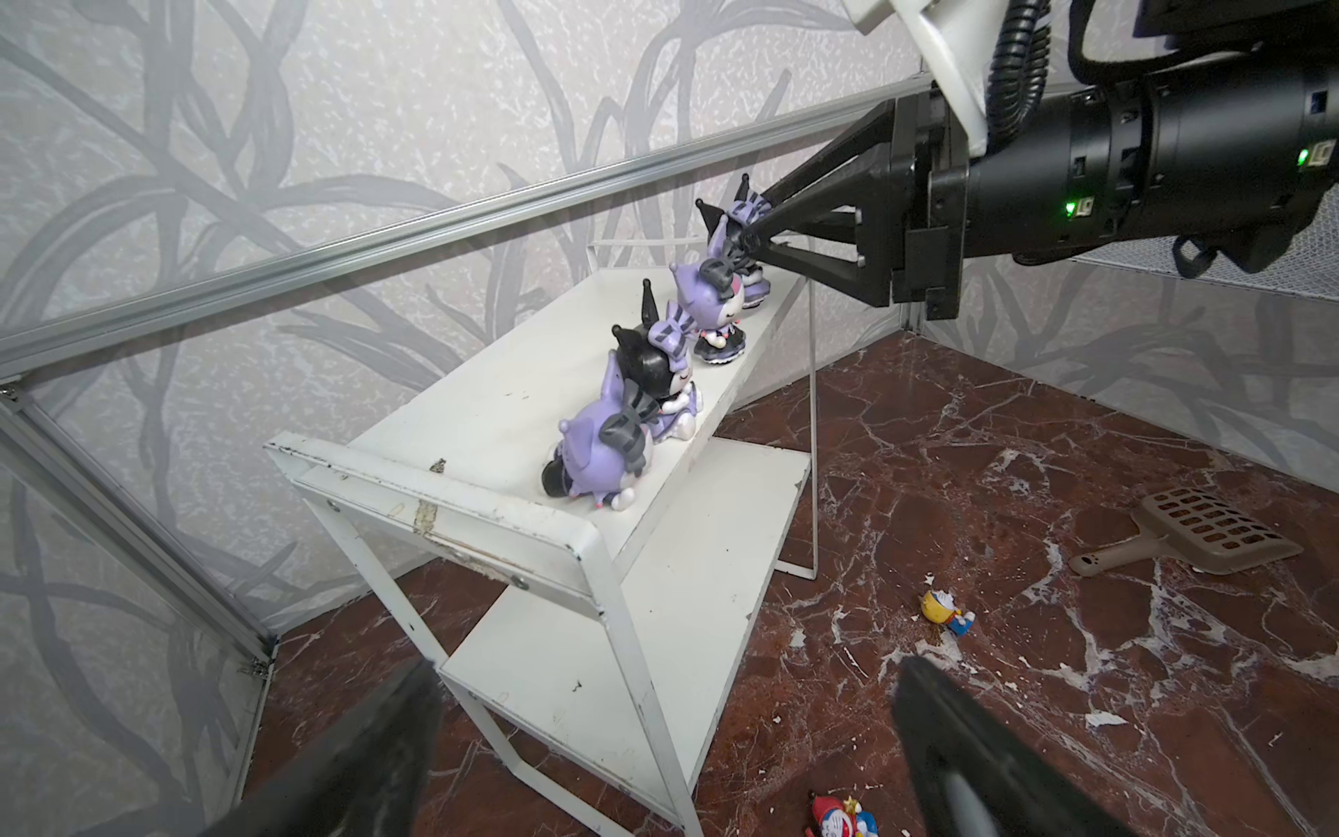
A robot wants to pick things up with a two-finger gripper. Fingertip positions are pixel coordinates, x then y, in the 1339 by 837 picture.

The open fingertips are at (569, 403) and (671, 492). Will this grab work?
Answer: Yes

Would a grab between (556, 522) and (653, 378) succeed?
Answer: No

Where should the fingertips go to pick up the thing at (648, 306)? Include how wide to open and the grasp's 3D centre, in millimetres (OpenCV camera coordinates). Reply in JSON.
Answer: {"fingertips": [[537, 460], [707, 350]], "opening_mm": 89, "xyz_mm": [-14, -6, 193]}

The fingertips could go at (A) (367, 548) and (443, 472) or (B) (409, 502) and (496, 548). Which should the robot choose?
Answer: A

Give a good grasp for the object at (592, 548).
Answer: [[396, 591], [490, 470]]

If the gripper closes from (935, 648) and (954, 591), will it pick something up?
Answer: Yes

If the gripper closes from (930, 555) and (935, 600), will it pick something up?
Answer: No

